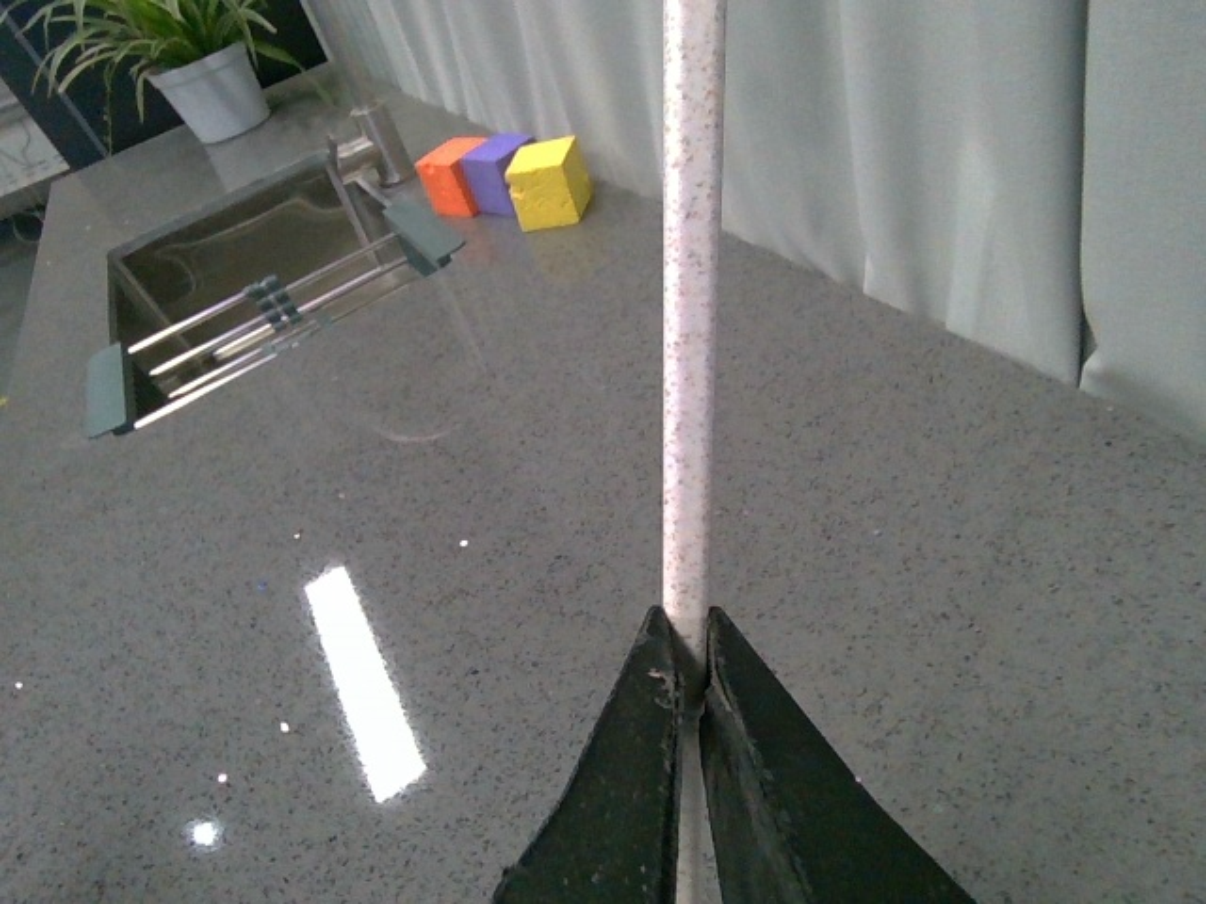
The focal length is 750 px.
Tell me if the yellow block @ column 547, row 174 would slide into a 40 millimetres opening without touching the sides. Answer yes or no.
No.
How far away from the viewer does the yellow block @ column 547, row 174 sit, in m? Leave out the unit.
0.699
